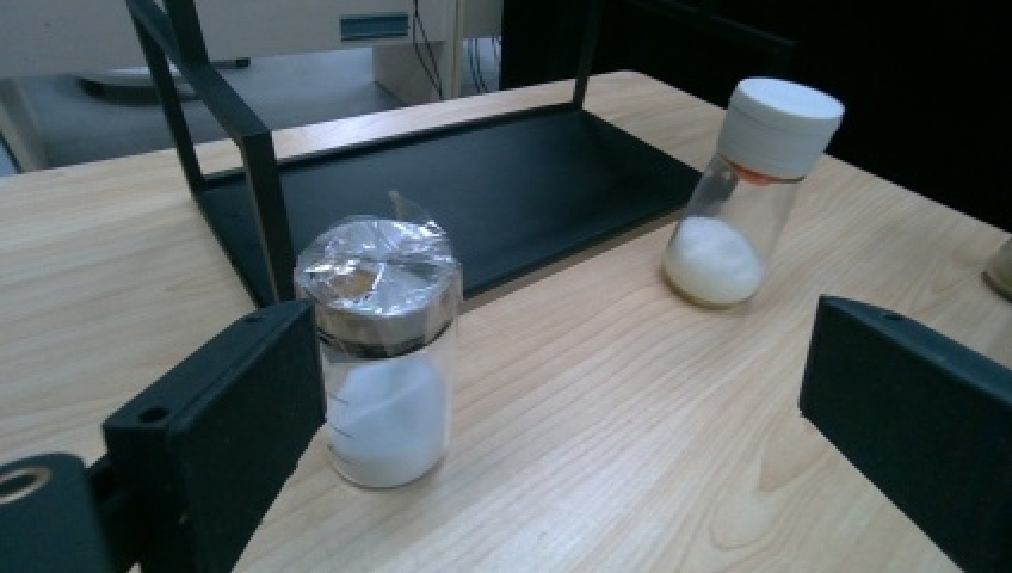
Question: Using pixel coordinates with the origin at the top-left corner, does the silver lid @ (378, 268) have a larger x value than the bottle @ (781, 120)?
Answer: no

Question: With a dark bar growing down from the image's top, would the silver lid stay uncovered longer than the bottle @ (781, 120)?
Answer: yes

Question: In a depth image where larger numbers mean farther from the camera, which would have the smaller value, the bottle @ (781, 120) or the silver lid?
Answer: the silver lid

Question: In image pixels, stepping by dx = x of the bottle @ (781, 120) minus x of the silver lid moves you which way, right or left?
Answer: right

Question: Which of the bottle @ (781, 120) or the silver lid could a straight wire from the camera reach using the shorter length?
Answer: the silver lid

